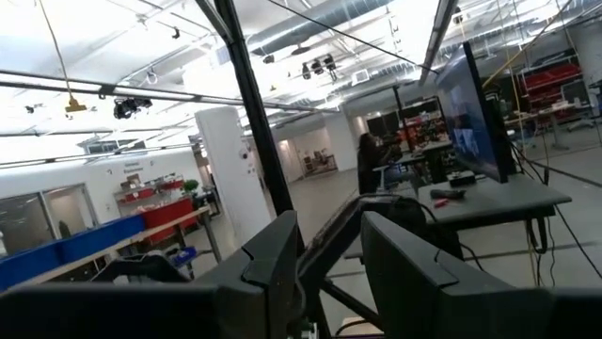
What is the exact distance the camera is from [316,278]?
0.467 m

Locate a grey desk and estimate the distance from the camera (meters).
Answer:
(508,200), 1.102 meters

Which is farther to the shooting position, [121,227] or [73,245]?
[121,227]

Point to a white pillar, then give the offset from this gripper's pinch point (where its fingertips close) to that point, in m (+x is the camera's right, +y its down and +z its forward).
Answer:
(227, 179), offset (-1.146, 0.119, 4.604)

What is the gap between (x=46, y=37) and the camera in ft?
9.442

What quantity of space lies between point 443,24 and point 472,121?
3.103m

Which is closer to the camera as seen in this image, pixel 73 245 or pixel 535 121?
pixel 73 245

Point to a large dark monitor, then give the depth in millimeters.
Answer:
(475, 113), 957 millimeters

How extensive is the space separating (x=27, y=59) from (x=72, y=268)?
2.186 m

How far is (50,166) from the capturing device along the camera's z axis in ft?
15.066

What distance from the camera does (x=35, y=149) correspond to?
446.7cm

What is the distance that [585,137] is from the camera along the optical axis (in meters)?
4.936

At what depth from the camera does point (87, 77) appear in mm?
3637

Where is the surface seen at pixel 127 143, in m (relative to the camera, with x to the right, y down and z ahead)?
(-2.948, -0.455, 5.177)

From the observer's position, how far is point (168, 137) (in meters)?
5.364

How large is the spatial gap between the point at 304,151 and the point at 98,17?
3.488 meters

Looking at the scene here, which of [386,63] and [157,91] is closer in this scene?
[157,91]

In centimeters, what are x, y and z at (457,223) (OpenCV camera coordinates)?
(56.3, 19.1, 109.8)

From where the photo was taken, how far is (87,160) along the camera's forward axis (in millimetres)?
4914

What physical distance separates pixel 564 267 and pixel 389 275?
3.093 m
